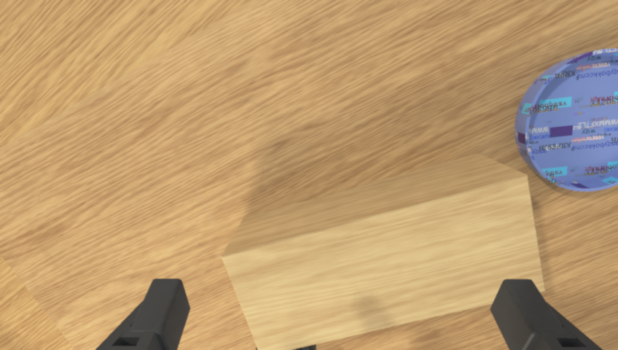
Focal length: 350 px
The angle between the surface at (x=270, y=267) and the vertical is 90 degrees.
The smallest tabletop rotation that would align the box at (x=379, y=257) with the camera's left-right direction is 17 degrees.
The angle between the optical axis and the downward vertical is 15 degrees.
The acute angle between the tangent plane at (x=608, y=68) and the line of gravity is 90 degrees.
